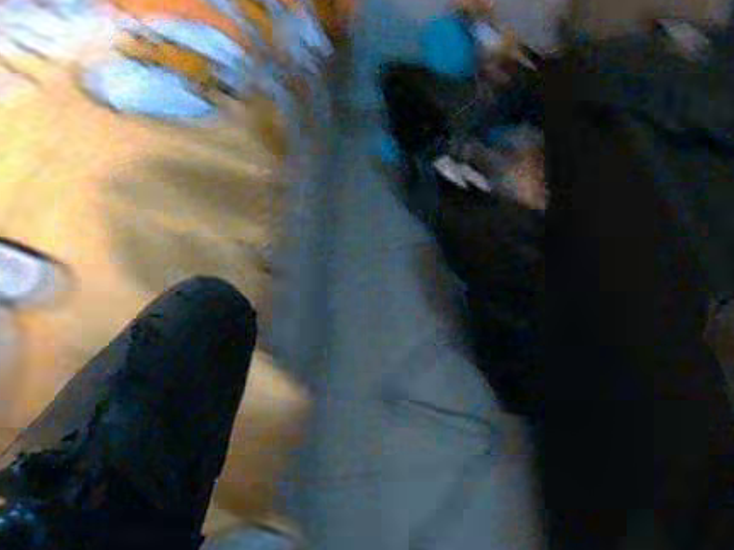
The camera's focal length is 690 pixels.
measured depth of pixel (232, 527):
19.4 inches
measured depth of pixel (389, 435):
39.5 inches
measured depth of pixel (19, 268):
17.4 inches
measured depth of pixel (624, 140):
19.7 inches
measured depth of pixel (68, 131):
21.4 inches
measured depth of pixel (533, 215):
35.7 inches
